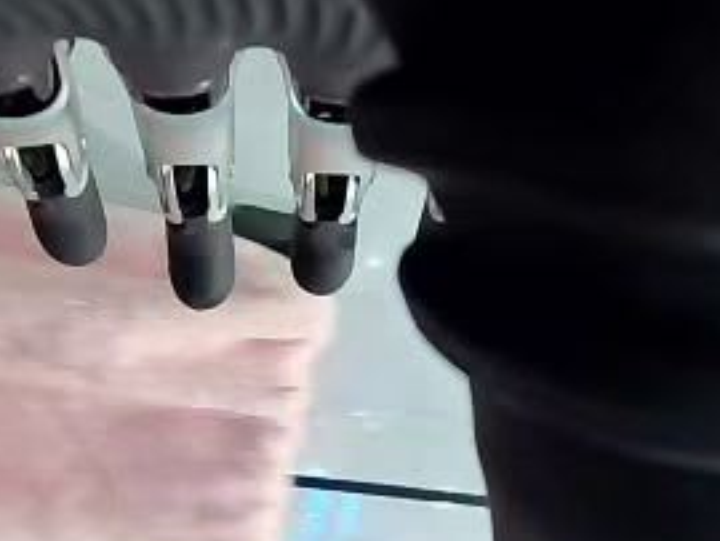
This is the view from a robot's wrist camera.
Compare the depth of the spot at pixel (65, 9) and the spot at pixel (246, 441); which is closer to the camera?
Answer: The spot at pixel (65, 9)
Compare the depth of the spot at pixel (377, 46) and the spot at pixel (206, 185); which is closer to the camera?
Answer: The spot at pixel (377, 46)
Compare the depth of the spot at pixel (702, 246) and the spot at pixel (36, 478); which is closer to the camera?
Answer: The spot at pixel (702, 246)
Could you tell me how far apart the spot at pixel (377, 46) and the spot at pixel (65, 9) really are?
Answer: Approx. 33 mm
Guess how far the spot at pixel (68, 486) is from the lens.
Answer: Approx. 326 mm
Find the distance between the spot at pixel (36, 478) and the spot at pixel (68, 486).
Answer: Approx. 13 mm
